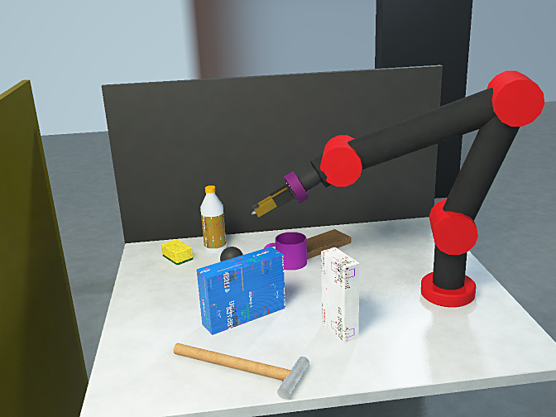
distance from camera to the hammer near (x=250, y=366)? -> Relative to the camera, the hammer near (x=250, y=366) sits at a depth of 1.27 m.
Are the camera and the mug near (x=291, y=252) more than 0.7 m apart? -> yep
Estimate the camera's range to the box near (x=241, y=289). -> Judging by eye, the box near (x=241, y=289) is 1.43 m from the camera.
